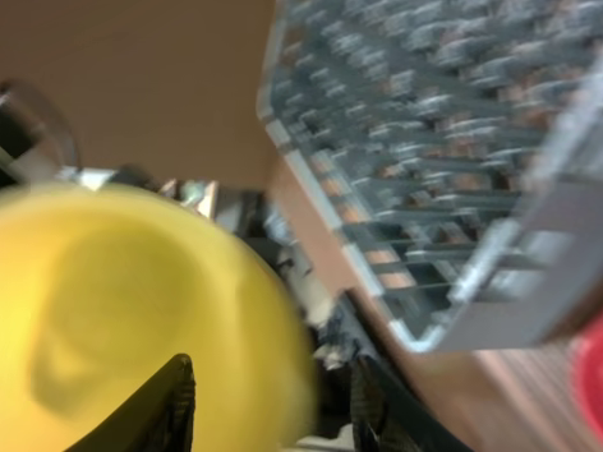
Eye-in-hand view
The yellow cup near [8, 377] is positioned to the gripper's left.
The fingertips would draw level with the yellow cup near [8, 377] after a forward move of 2.8cm.
